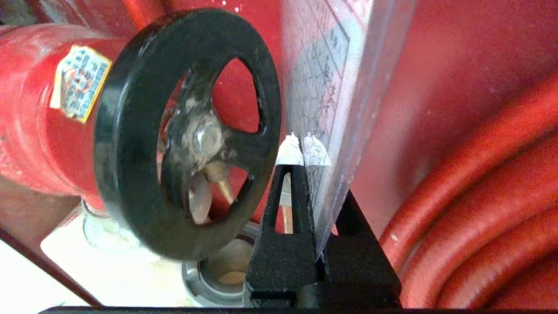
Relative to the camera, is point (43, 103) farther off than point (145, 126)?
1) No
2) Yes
2

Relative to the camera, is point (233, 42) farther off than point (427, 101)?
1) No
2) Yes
1

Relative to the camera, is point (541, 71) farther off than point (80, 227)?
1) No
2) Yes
1

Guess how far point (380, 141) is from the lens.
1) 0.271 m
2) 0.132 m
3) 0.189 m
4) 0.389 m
3

